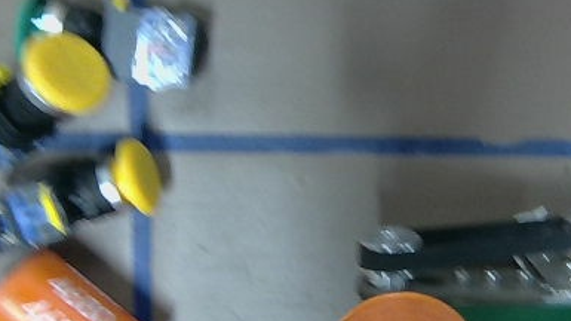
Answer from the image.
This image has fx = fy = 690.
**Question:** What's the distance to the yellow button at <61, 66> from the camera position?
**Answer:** 288 millimetres

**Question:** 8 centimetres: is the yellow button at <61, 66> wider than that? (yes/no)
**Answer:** no

